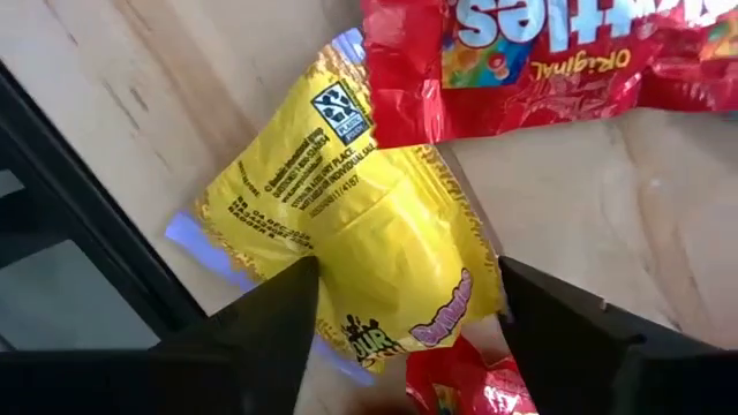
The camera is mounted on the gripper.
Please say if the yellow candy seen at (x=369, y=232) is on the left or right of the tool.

Left.

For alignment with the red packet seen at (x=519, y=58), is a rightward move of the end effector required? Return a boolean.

True

